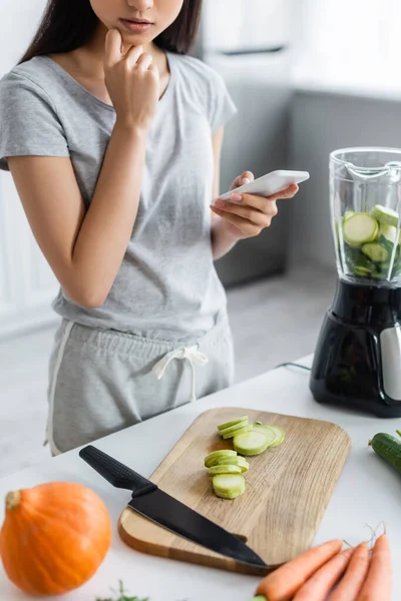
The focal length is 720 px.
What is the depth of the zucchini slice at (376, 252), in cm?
103.7
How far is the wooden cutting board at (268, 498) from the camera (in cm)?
83.3
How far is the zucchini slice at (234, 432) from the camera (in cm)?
93.4
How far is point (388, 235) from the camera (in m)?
1.032
